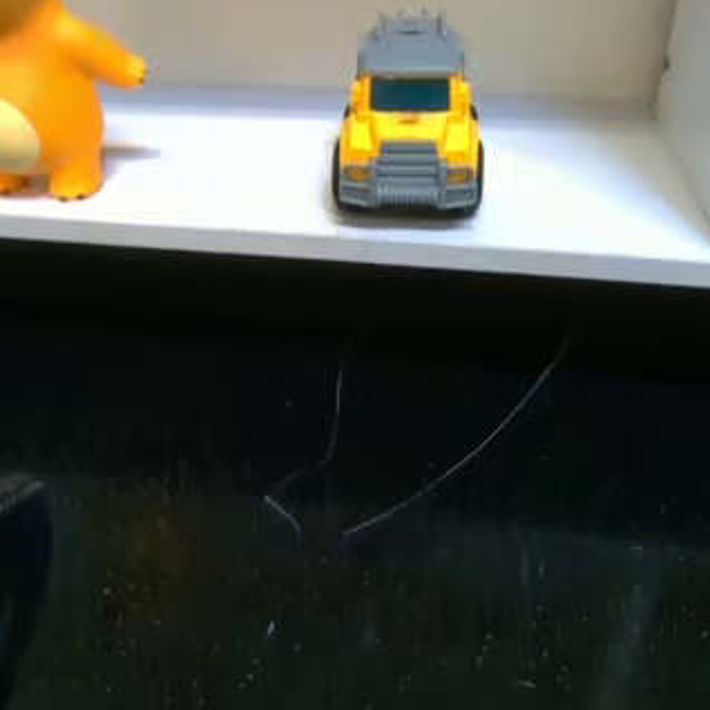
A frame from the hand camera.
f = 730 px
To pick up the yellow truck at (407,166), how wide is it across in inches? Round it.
2
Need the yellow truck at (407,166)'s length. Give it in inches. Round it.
3
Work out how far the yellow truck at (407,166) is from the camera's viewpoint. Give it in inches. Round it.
11
